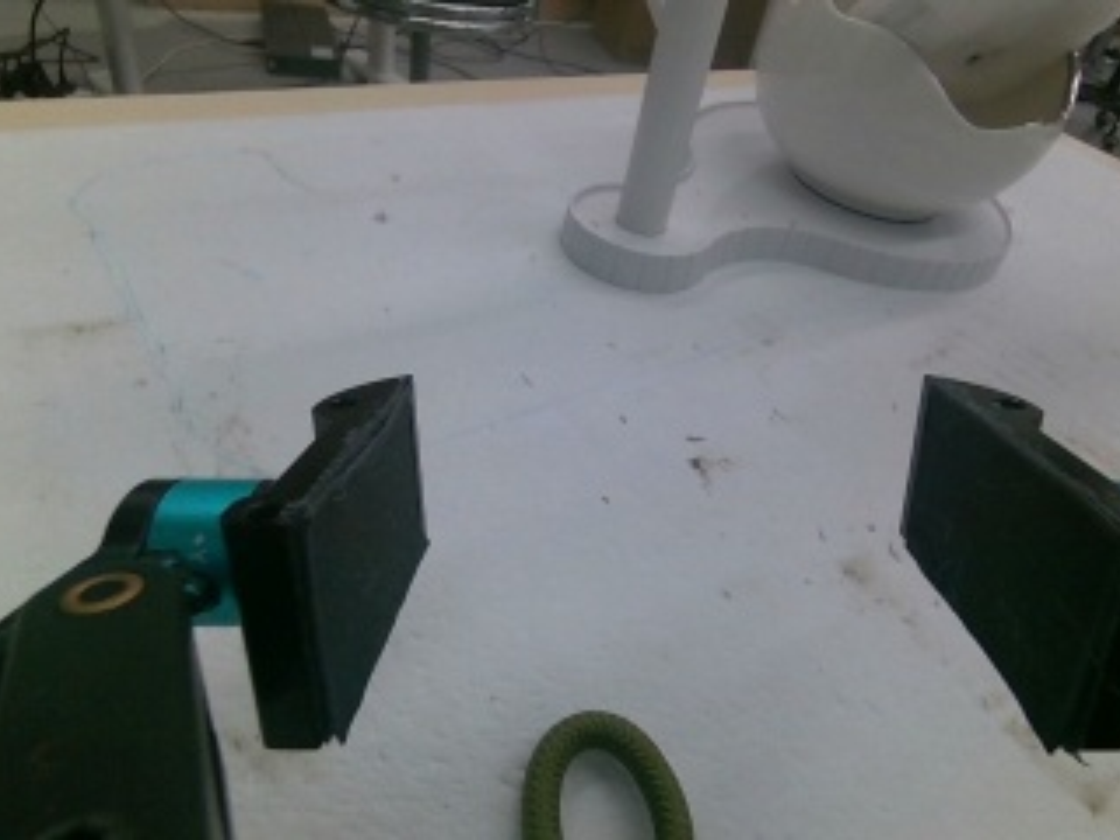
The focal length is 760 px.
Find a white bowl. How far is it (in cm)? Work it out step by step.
Location: (911, 155)
Edge pixels: (760, 89), (1044, 150)
Apparent size = √((1044 − 760)² + (150 − 89)²) = 290 px
Real size ≈ 11.8 cm
Depth = focal length × real size / apparent size = 760 × 11.8 / 290 = 30.9 cm
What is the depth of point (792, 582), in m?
0.20
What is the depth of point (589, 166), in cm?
36.0
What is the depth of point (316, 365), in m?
0.22
